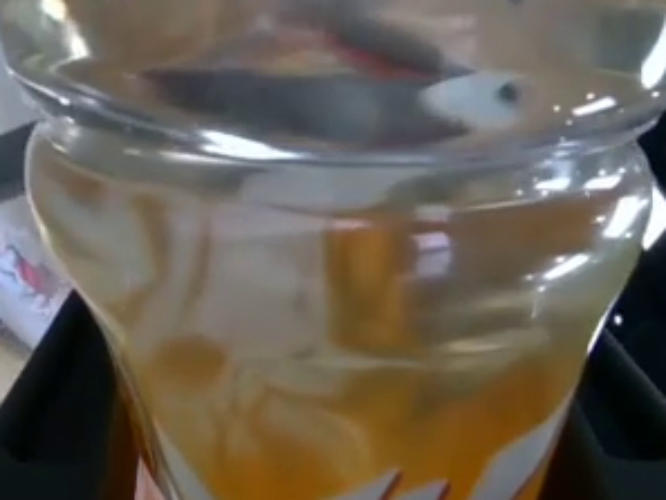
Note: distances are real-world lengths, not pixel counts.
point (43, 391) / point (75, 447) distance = 0.4 in
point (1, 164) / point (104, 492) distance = 21.1 in
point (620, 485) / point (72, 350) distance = 2.6 in
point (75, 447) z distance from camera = 3.2 in
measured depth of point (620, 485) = 3.1 in
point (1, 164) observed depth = 21.6 in
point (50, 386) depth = 3.5 in
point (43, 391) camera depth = 3.4 in
